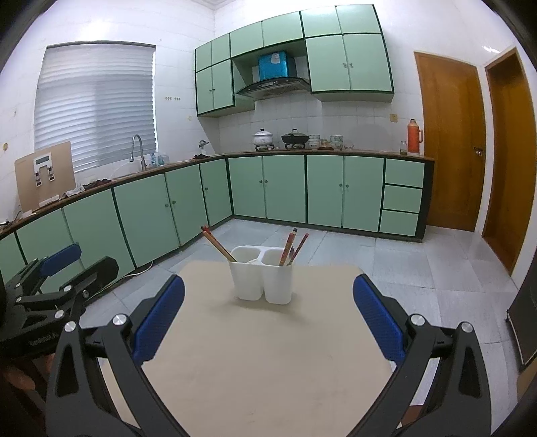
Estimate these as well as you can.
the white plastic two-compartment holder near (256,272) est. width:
5.5 in
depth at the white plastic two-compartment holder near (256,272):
17.7 in
